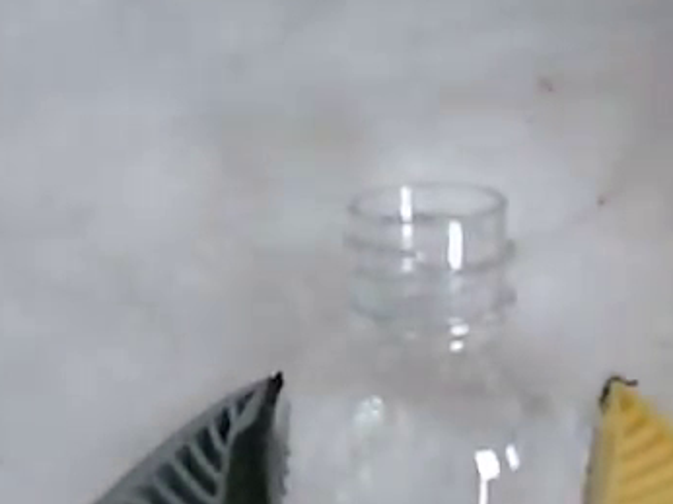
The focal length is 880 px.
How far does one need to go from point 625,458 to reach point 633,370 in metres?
0.03

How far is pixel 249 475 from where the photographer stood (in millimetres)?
115

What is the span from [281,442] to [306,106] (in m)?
0.05

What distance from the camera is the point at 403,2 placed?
5.22 inches

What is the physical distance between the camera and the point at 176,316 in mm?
143

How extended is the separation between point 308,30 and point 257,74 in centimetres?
1.0

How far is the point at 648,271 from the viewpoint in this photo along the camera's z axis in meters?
0.14

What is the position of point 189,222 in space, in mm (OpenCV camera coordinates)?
(-23, -5, 140)

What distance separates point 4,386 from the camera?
14.5cm

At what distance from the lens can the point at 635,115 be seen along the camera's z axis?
130mm

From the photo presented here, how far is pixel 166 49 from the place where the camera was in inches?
5.36

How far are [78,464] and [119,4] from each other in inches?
2.90

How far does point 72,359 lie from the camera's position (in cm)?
14.5

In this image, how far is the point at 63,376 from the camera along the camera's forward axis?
0.14 metres

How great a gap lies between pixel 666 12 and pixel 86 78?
0.285ft

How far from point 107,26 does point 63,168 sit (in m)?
0.02

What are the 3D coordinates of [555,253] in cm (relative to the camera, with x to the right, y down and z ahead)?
(3.4, 0.0, 13.6)

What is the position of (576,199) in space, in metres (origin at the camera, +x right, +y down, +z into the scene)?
(0.037, -0.008, 0.134)
